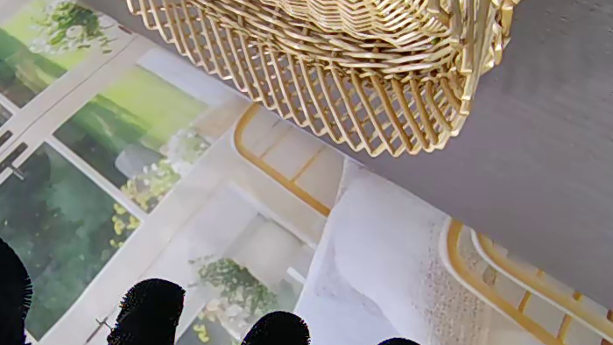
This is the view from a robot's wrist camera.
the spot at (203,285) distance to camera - 554 millimeters
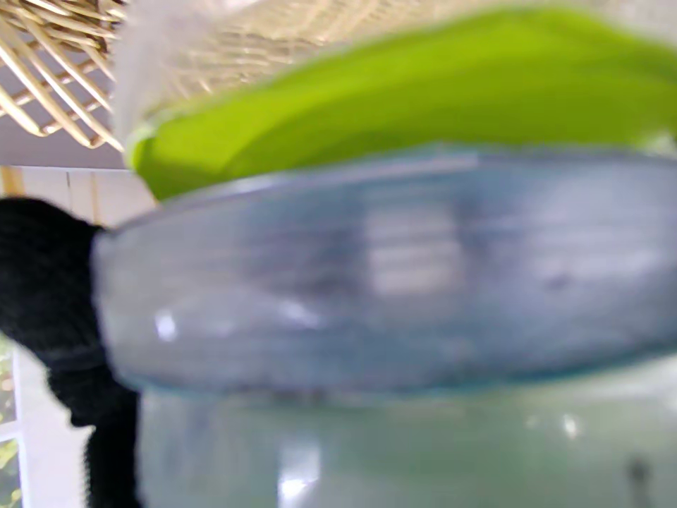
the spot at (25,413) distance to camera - 316 millimeters
